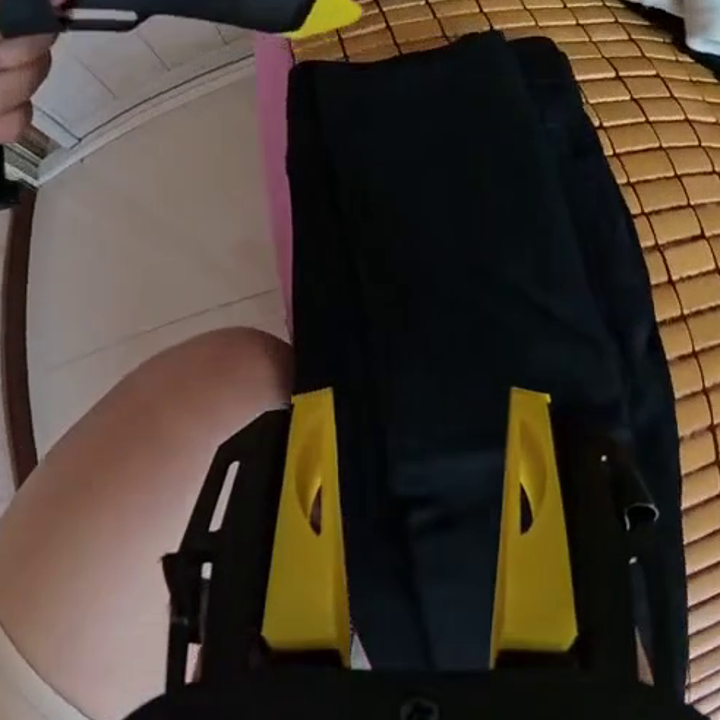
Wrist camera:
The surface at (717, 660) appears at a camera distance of 21.7 centimetres.
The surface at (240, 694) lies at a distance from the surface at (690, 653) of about 41.5 centimetres.
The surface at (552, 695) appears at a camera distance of 3.8 centimetres.
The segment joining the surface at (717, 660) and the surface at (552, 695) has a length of 42.5 centimetres.
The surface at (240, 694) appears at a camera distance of 4.5 centimetres.
